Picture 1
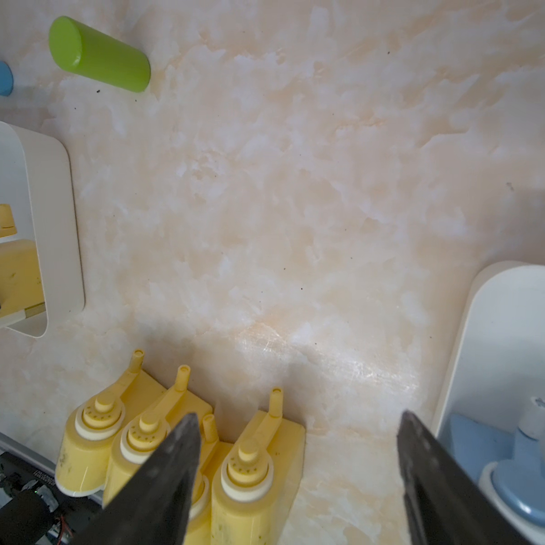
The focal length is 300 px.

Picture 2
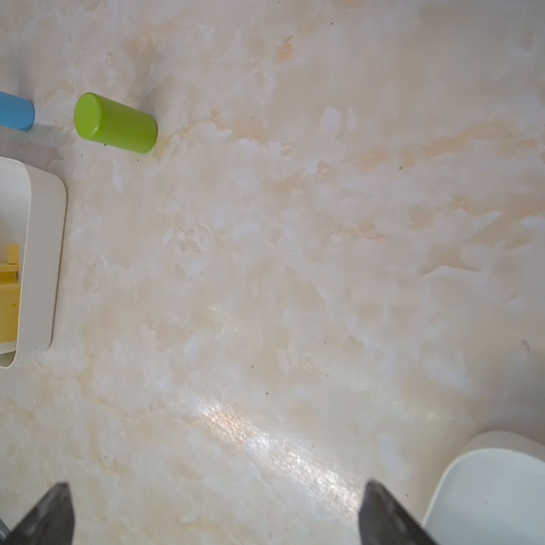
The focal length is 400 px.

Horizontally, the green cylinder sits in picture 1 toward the left.
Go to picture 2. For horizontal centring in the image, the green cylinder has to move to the right.
